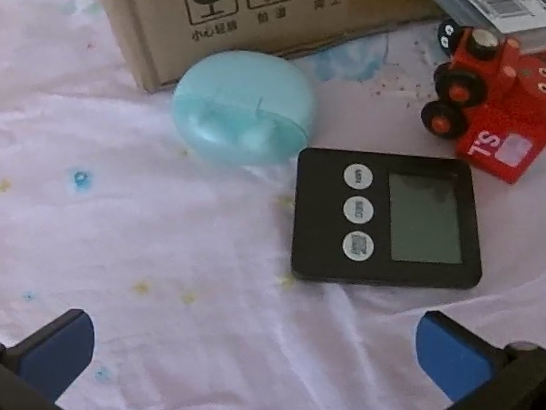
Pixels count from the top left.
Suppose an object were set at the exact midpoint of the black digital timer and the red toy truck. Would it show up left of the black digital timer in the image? no
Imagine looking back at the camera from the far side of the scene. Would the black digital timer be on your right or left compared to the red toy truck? right
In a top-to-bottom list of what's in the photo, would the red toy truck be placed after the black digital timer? no
